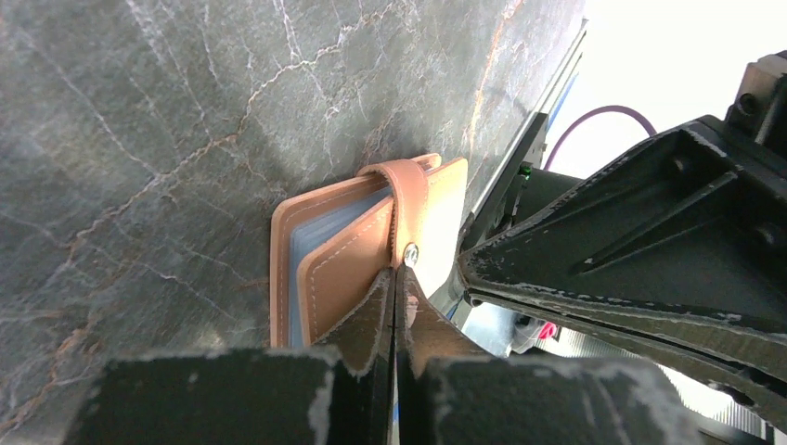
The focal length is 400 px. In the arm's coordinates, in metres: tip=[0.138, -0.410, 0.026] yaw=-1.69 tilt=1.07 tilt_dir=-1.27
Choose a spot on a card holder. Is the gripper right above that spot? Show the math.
Card holder: at (345, 227)
Spot straight below the gripper: (394, 273)
Gap right in the image ≈ -0.023 m
Gap up in the image ≈ 0.031 m
Image right, in the arm's axes = (cos(yaw), sin(yaw)) = (cos(-1.69), sin(-1.69)) = (-0.119, -0.993)
Image up, in the arm's axes = (-sin(yaw), cos(yaw)) = (0.993, -0.119)
Move = gap right · image right + gap up · image up = -0.023 · (-0.119, -0.993) + 0.031 · (0.993, -0.119) = (0.034, 0.019) m
Goal = tip + move = (0.138, -0.410) + (0.034, 0.019) = (0.172, -0.391) m
Length of the move = √(0.034² + 0.019²) = 0.039 m
Lined up (within 0.02 m)? 0.039 ≥ 0.02, so no
